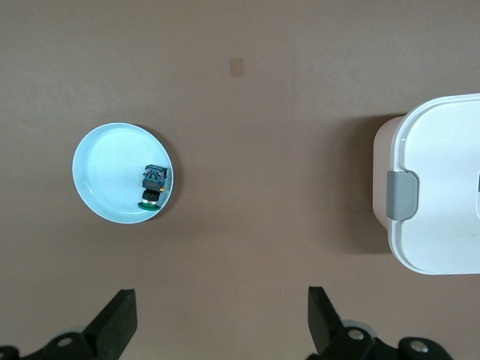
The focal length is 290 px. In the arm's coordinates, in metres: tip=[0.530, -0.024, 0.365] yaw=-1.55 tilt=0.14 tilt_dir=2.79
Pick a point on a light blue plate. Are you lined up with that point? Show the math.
Light blue plate: pixel (112, 157)
Going straight down, the gripper lands at: (247, 172)
Error right in the picture ≈ -0.246 m
Error up in the picture ≈ 0.032 m
Picture right, in the arm's axes = (cos(yaw), sin(yaw)) = (cos(-1.55), sin(-1.55)) = (0.021, -1.000)
Picture up, in the arm's axes = (-sin(yaw), cos(yaw)) = (1.000, 0.021)
Move = error right × picture right + error up × picture up = -0.246 × (0.021, -1.000) + 0.032 × (1.000, 0.021) = (0.027, 0.247) m
New position = tip + move = (0.530, -0.024) + (0.027, 0.247) = (0.557, 0.223) m
Length of the move = √(0.027² + 0.247²) = 0.248 m
Lined up (within 0.02 m)? 0.248 ≥ 0.02, so no
